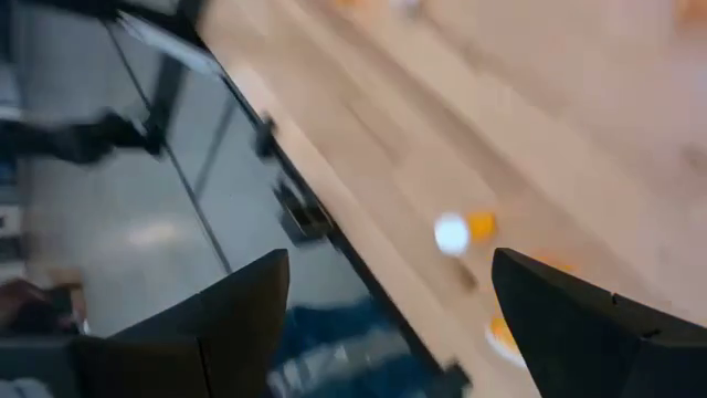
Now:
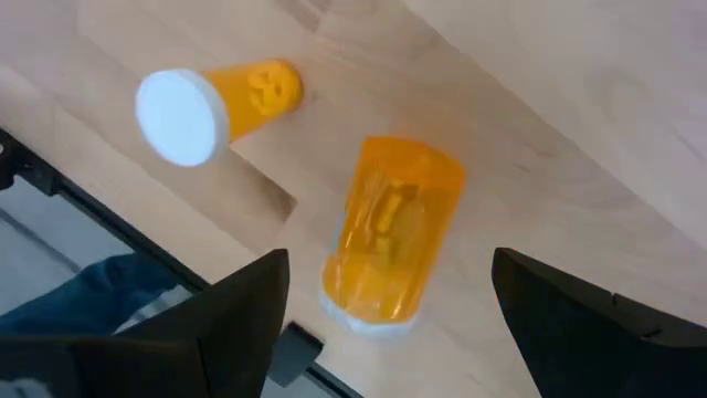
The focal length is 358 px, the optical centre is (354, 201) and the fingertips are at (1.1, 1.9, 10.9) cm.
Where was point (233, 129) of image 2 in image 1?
[472, 240]
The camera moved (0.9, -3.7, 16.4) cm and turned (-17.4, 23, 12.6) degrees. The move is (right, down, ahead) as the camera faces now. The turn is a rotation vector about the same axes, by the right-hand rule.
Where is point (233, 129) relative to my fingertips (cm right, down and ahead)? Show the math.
Match in image 1: (472, 240)
Lens distortion: small
With the camera's turn undone = (472, 240) rotated by (17.4, -23, -12.6) degrees = (319, 120)
Parallax in x = 319 - 233 = 86 px
Pixels from centre = 319 - 354 = -35 px
Depth = (focal length * move right - pixels from centre * move ahead) / parallax = (358 * 0.9 - (-35) * 16.4) / 86 = (322.2 - (-574)) / 86 = 896.2 / 86 = 10.4 cm
Right of the camera = (x - centre x) * depth / focal length = (233 - 354) * 10.4 / 358 = -3.5 cm
Down from the camera = (y - centre y) * depth / focal length = (129 - 201) * 10.4 / 358 = -2.1 cm
Offset = (right, down, depth) - fingertips = (-3.5, -2.1, 10.4) - (1.1, 1.9, 10.9) = (-4.6, -4.0, -0.5) cm
Between the fingers? no
